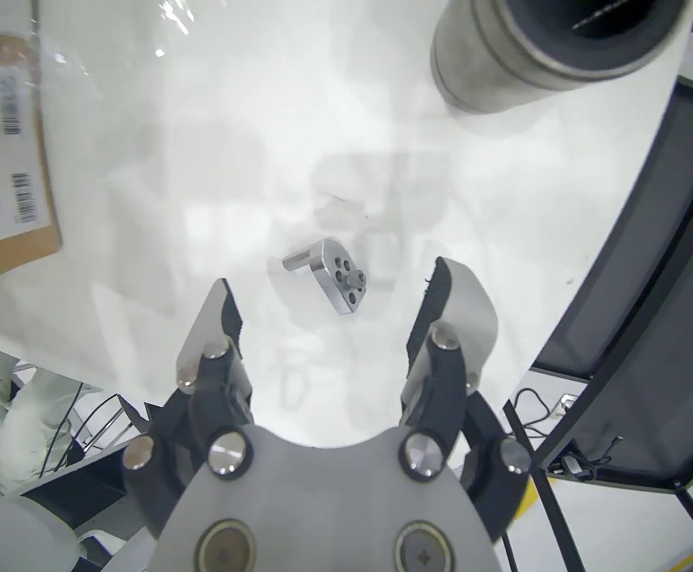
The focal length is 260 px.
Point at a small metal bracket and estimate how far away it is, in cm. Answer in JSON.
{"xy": [333, 275], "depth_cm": 13.5}
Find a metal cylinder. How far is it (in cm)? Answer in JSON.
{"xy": [542, 50], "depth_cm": 5.2}
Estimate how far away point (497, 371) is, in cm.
17.3
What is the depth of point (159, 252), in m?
0.180
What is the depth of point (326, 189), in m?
0.141
